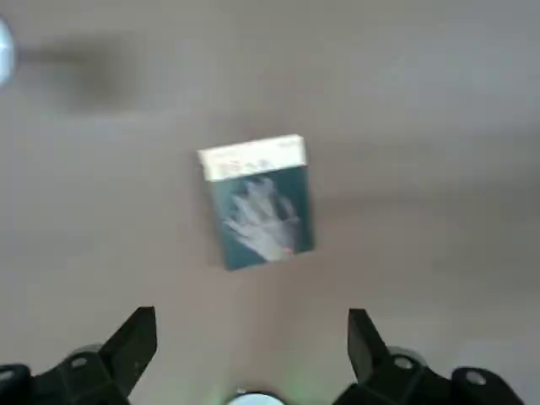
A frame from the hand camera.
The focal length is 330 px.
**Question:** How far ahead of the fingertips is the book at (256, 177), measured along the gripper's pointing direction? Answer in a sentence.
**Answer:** Only counting the approach direction, the book at (256, 177) is forward of the fingertip plane by 15.6 in.

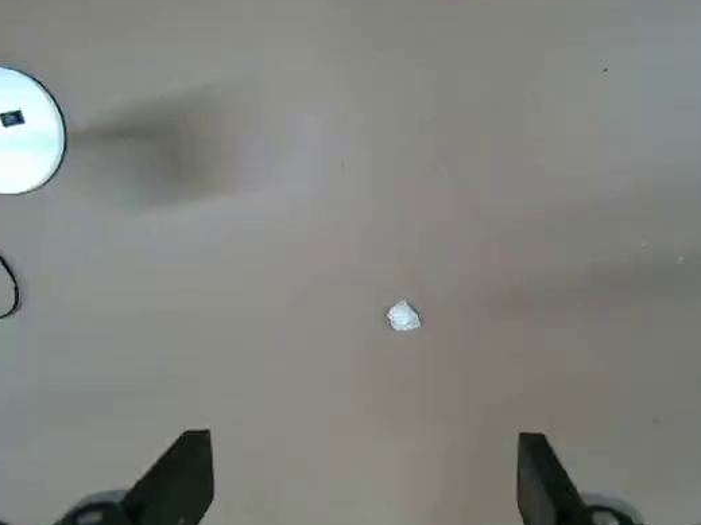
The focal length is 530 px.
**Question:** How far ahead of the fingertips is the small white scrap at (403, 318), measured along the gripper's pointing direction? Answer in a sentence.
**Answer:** Only counting the approach direction, the small white scrap at (403, 318) is forward of the fingertip plane by 17.5 in.

